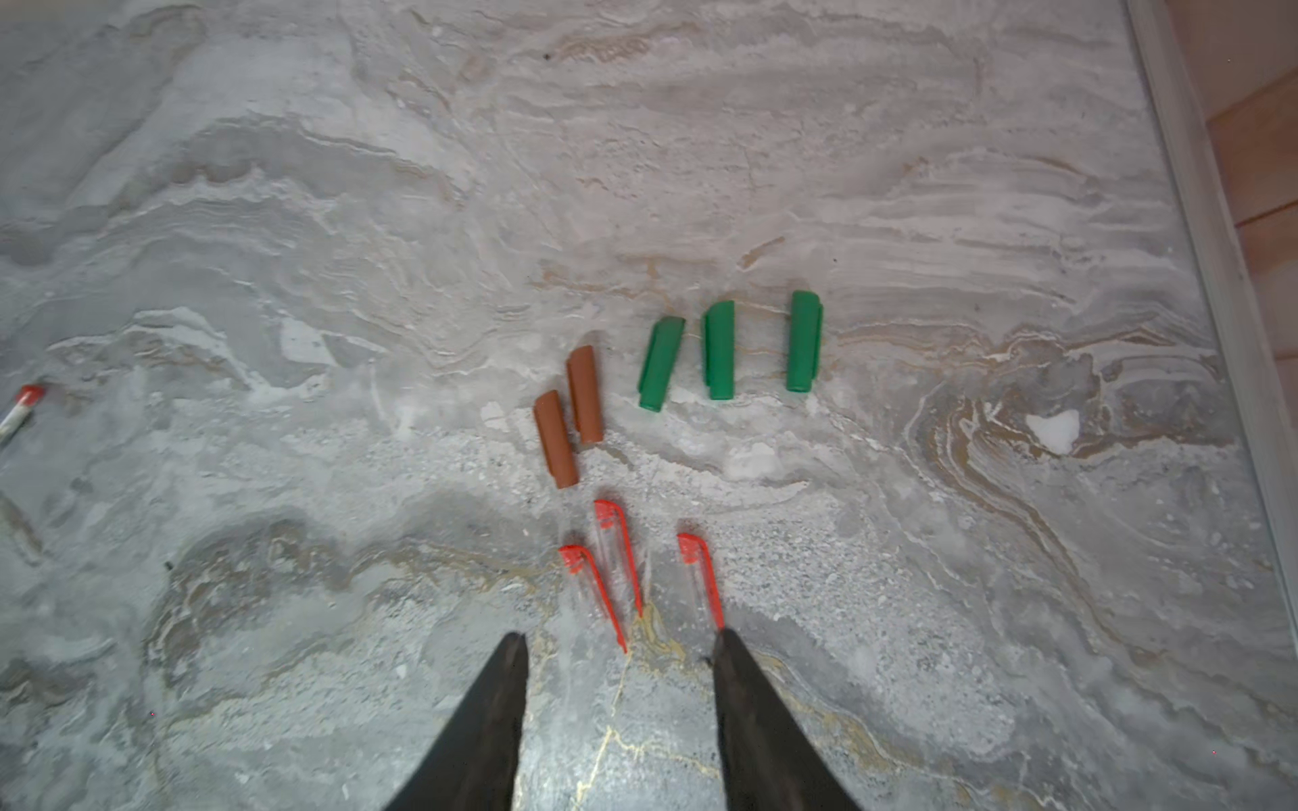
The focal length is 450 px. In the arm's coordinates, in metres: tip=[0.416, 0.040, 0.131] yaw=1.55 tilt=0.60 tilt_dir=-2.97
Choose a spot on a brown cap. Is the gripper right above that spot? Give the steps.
Brown cap: at (547, 412)
Where the gripper would land: (645, 546)
Gap right in the picture ≈ -0.044 m
Gap up in the picture ≈ 0.058 m
Picture right, in the arm's axes = (cos(yaw), sin(yaw)) = (cos(1.55), sin(1.55)) = (0.021, 1.000)
Picture up, in the arm's axes = (-sin(yaw), cos(yaw)) = (-1.000, 0.021)
Move = gap right × picture right + gap up × picture up = -0.044 × (0.021, 1.000) + 0.058 × (-1.000, 0.021) = (-0.059, -0.043) m
Target = tip + move = (0.416, 0.040) + (-0.059, -0.043) = (0.357, -0.003) m
Distance to move = √((-0.059)² + (-0.043)²) = 0.073 m
Lined up (within 0.02 m)? 0.073 ≥ 0.02, so no
